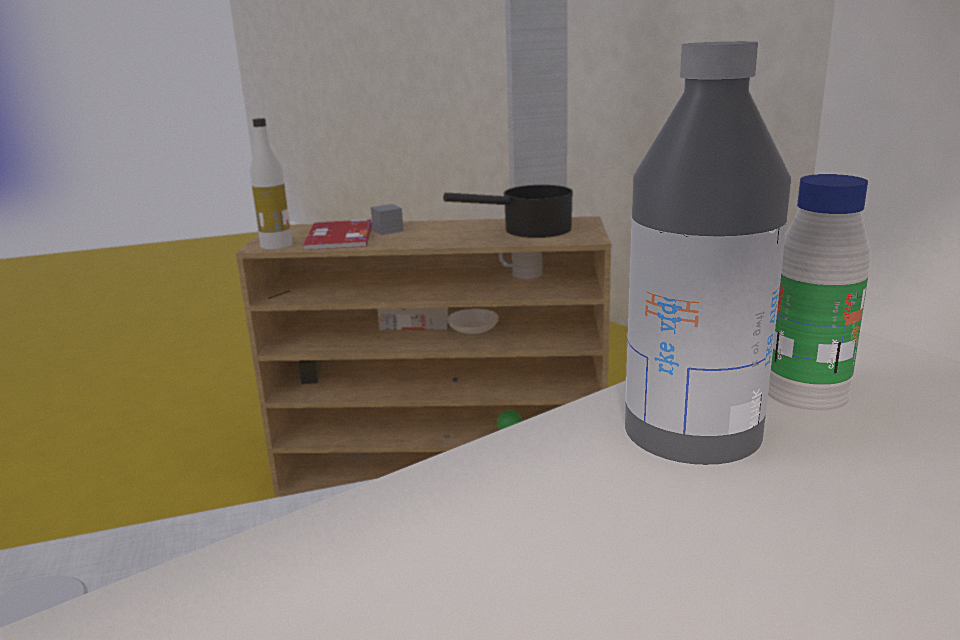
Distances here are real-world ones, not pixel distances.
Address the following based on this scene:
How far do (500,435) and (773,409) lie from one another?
0.142m

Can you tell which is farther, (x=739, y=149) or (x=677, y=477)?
(x=677, y=477)

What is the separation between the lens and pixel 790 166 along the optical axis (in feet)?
7.945

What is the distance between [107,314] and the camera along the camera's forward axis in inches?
136.90

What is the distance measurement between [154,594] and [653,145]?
0.876 feet

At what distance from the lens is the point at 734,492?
1.085 ft

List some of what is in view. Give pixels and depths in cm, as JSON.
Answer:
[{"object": "bottle", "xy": [706, 267], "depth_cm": 31.8}]

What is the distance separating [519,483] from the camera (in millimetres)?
344

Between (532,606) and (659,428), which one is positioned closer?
(532,606)

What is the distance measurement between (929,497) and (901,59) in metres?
0.247

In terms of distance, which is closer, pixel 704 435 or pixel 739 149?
pixel 739 149

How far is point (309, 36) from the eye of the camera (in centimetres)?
423.5

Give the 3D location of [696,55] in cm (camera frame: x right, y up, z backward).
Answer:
(8.7, 10.6, -30.9)

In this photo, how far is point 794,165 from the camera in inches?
94.93

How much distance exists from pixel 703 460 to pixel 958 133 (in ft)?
0.765

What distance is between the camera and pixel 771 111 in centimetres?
241.8

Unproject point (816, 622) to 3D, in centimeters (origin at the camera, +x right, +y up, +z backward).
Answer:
(11.3, -10.2, -26.0)

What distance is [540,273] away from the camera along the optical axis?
2008 mm
